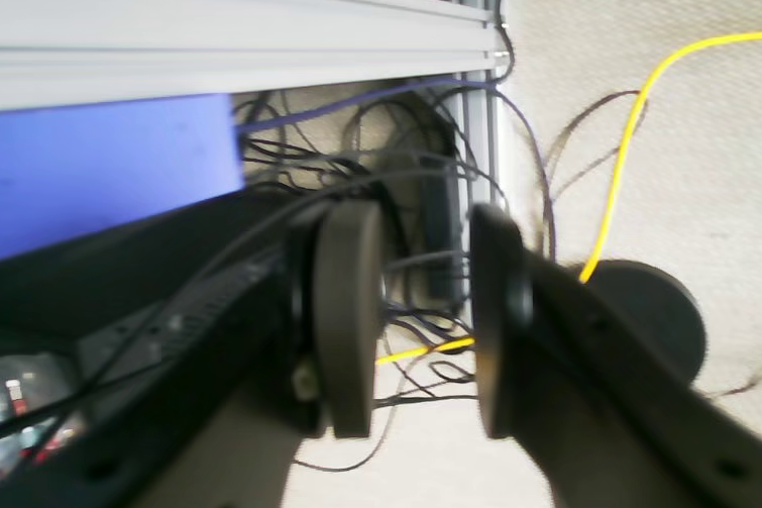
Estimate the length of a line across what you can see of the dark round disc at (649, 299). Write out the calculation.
Actual span: about 16.4 cm
Opposite edges: (610, 260), (706, 356)
Span in the image = sqrt((706 - 610)^2 + (356 - 260)^2) = 136 px
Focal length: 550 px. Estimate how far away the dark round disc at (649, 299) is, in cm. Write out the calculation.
Depth = focal length * actual span / span in the image = 550 * 16.4 / 136 = 66.3 cm
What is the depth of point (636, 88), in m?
0.625
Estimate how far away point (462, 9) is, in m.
0.522
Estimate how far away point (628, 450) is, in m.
0.064
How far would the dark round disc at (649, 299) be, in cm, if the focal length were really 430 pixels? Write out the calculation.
Depth = focal length * actual span / span in the image = 430 * 16.4 / 136 = 51.9 cm
